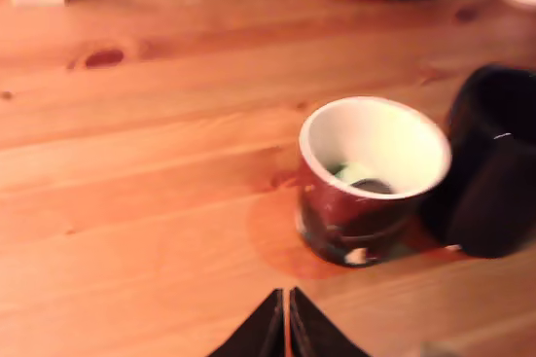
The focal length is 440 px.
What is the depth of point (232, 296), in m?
0.273
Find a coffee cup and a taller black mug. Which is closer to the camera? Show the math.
Coffee cup: at (375, 177), depth ≈ 30.2 cm
Taller black mug: at (510, 172), depth ≈ 24.8 cm
Compare the depths: 24.8 < 30.2
Closer: taller black mug
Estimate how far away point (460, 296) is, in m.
0.284
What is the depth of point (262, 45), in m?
0.453
